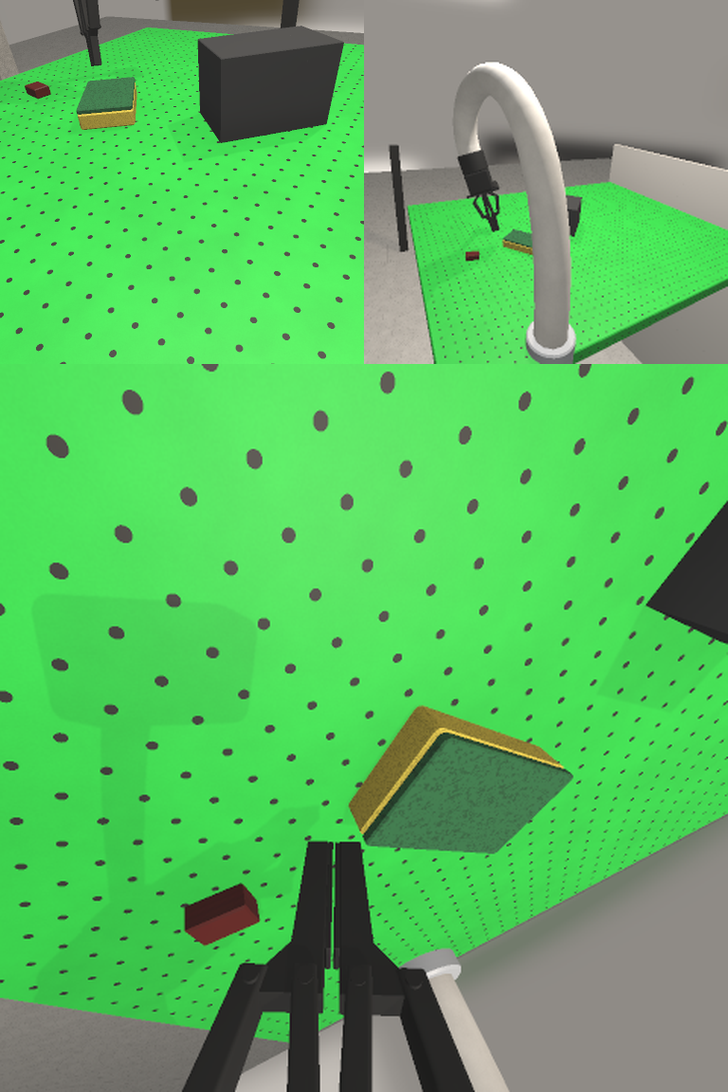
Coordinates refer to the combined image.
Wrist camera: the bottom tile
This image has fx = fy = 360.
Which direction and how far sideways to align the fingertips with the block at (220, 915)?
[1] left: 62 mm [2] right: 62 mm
1
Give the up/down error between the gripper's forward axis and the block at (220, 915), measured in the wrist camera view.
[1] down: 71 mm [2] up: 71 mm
1
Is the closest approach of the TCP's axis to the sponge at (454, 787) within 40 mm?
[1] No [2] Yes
1
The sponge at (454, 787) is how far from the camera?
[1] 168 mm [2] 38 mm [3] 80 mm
1
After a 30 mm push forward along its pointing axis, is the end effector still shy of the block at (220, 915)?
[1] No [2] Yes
1
